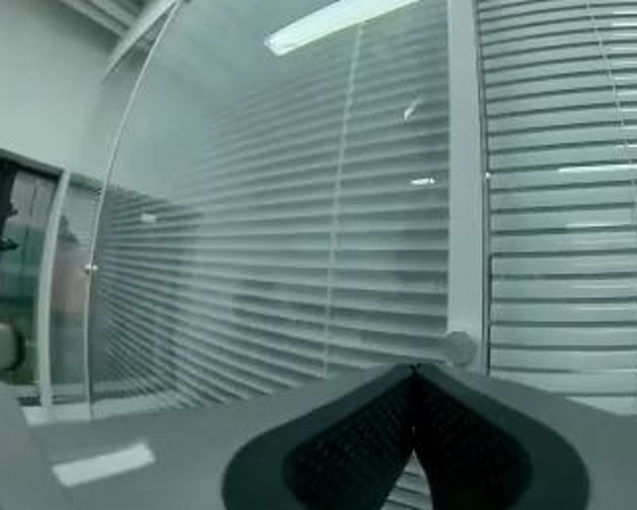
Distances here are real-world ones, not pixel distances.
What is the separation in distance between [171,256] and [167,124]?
0.363 metres

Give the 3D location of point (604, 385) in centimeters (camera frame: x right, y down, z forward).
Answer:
(22.6, 12.1, 16.5)

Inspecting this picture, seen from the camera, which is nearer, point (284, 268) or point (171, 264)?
point (284, 268)

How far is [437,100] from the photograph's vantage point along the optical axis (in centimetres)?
29.8

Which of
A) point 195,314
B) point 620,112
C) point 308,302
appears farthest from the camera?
point 195,314

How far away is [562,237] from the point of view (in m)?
0.200

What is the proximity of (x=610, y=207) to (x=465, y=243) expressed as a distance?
0.138 meters

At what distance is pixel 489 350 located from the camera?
23.5 centimetres

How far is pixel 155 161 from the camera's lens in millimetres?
747

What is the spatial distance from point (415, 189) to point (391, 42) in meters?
0.227

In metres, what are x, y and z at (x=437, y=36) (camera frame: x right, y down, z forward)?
(0.133, -0.282, 0.305)

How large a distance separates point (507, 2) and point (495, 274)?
0.333m

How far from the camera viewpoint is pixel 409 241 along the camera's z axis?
1.010 feet

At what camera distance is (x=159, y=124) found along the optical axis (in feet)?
2.570

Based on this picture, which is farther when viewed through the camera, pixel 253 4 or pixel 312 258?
pixel 253 4

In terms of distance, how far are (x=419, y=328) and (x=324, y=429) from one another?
24.3cm

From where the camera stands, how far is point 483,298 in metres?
0.234

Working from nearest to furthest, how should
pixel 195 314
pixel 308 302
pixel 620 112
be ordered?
pixel 620 112, pixel 308 302, pixel 195 314

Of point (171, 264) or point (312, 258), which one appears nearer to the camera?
point (312, 258)

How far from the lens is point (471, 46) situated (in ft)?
0.836

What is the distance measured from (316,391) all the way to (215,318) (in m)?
0.455

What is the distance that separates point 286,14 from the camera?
1.719 feet

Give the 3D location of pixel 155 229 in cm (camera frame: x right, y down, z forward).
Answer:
(-36.9, -5.2, 68.7)
